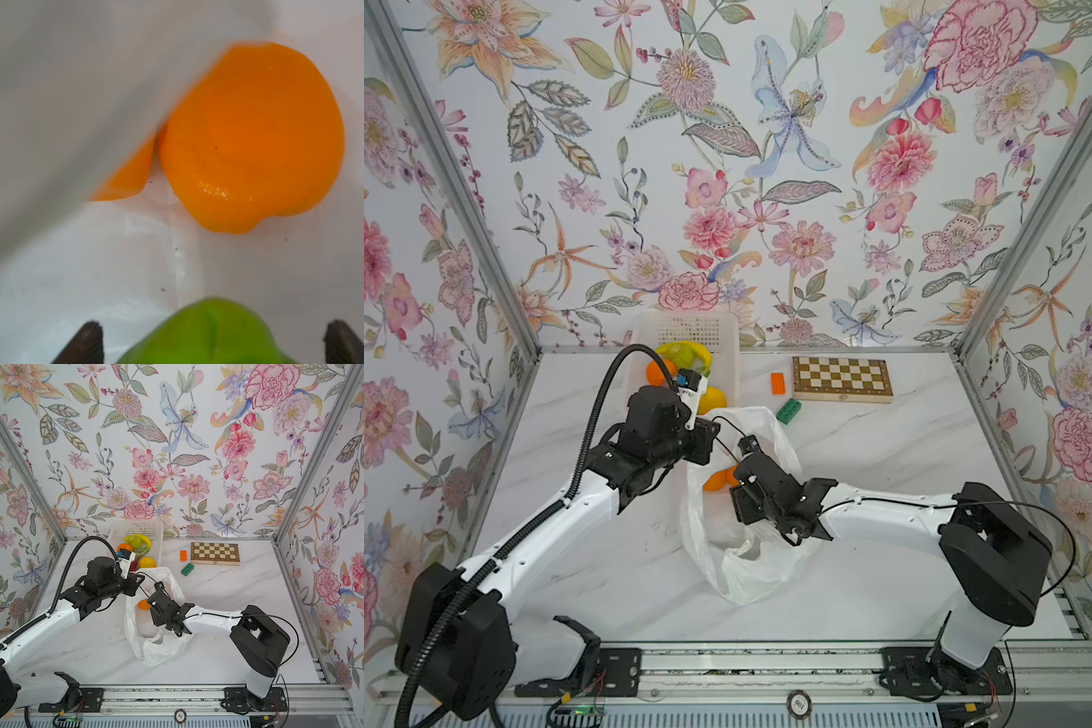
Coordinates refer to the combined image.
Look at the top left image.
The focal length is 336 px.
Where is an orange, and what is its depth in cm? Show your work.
Position in the image: (252, 141)
Opposite edges: (195, 88), (320, 200)
Apparent size = √((320 − 195)² + (200 − 88)²) = 168 px
Physical size ≈ 6.3 cm
Depth = focal length × physical size ÷ apparent size = 336 × 6.3 ÷ 168 = 12.6 cm
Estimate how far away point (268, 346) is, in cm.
7.4
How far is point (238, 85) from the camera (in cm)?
13.3
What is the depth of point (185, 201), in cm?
12.8
